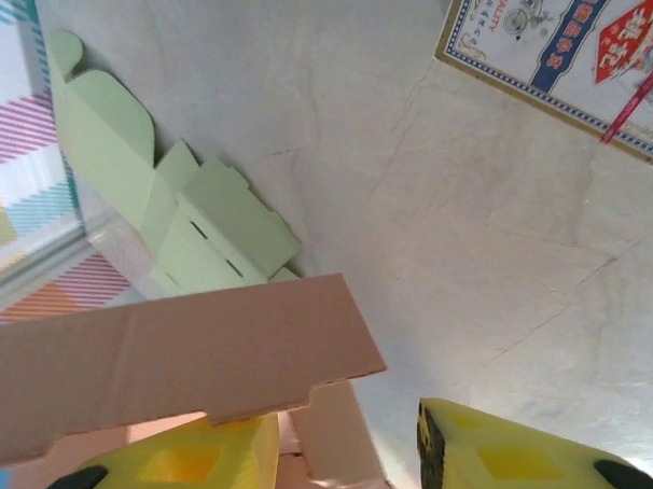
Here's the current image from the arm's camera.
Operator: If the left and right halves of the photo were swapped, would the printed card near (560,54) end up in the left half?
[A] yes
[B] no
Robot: A
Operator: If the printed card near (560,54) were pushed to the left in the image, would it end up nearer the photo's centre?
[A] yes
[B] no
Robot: A
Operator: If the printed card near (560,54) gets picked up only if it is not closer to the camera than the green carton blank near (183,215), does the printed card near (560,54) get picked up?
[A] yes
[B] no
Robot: B
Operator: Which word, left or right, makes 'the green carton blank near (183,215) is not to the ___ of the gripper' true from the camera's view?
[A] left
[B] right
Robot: B
